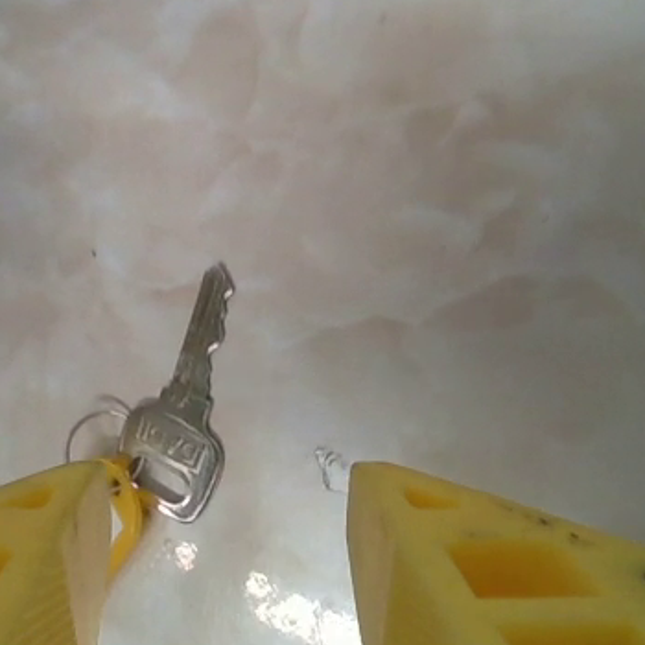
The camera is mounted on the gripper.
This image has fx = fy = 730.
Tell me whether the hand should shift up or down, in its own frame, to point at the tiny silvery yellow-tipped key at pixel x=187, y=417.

down

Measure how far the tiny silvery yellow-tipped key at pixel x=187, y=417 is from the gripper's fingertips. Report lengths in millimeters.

63 mm

